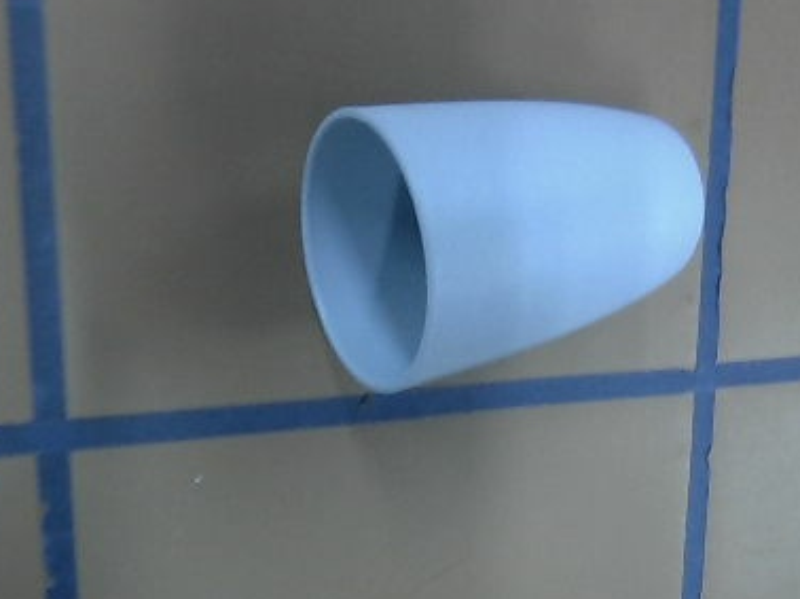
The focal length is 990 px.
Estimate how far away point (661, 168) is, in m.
0.285
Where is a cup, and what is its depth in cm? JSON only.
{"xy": [475, 229], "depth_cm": 24.7}
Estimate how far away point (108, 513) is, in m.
0.305
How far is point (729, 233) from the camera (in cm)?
36.7
